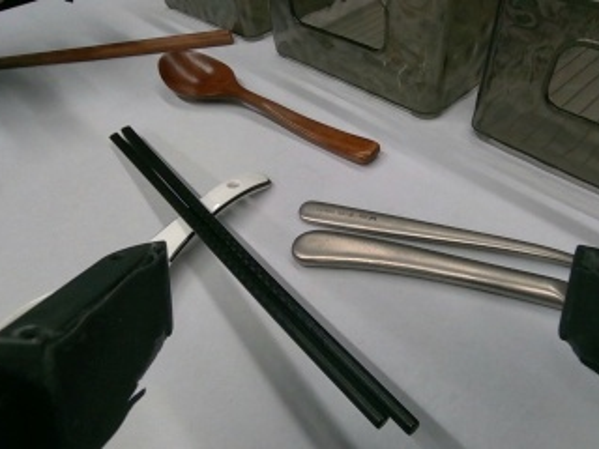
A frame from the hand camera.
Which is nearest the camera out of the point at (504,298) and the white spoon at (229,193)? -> The point at (504,298), by the look of it.
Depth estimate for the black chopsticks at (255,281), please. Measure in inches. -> That's 6.6 in.
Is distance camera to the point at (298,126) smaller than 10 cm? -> no
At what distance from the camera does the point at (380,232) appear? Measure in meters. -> The depth is 0.181 m.
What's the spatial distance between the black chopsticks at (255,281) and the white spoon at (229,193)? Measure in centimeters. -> It comes to 5.0 cm.
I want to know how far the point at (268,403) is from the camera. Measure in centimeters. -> 14.2 cm.
